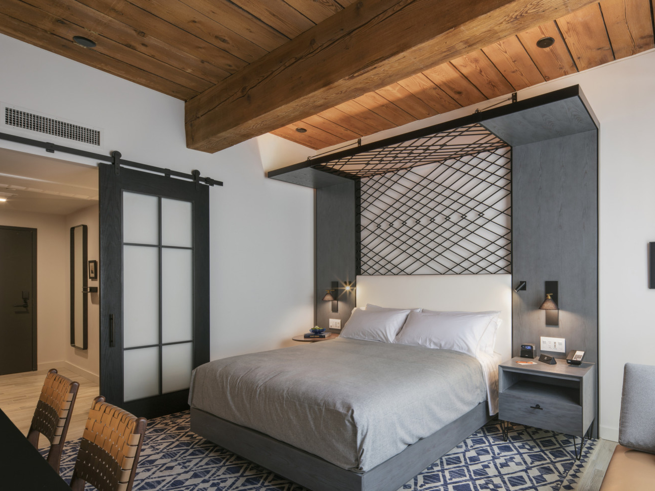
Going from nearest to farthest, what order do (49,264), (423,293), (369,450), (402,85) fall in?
1. (369,450)
2. (402,85)
3. (423,293)
4. (49,264)

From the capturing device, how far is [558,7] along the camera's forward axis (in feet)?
6.08

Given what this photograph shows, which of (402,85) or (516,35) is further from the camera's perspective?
(402,85)

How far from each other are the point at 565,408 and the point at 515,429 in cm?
63

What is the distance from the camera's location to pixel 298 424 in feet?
7.72

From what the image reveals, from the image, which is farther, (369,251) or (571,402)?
(369,251)

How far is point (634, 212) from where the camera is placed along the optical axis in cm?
307

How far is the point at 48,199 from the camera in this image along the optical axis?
4993 millimetres

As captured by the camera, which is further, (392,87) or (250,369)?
(392,87)

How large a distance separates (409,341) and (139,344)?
2360mm

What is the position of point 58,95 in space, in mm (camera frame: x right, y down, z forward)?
(-2053, -1142, 3175)

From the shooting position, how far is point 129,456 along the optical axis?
1.17m

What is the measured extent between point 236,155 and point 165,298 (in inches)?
66.1

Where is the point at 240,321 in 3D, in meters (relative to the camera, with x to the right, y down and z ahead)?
(-0.92, 0.80, 4.40)

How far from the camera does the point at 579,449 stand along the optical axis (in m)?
2.92

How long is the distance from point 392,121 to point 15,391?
519 cm

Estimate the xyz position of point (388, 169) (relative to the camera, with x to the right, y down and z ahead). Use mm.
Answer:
(667, -829, 4526)

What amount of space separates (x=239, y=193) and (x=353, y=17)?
2.40m

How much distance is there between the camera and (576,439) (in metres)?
3.10

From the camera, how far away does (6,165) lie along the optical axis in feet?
11.2

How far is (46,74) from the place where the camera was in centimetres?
312

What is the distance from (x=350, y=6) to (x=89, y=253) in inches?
184

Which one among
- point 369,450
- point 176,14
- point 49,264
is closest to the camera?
point 369,450
